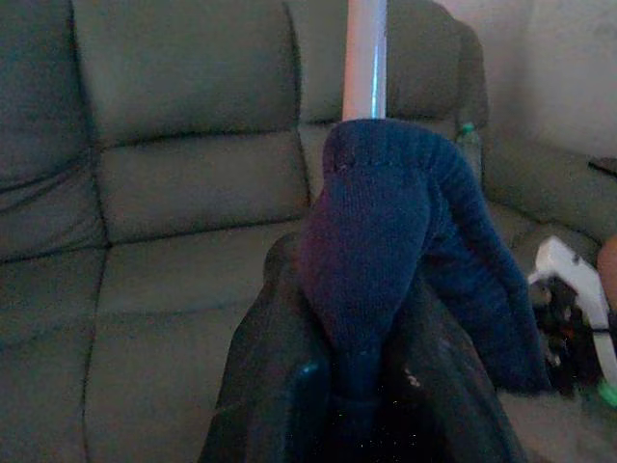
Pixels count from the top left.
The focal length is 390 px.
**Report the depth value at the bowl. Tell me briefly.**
I can't answer that: there isn't a bowl in the photo.

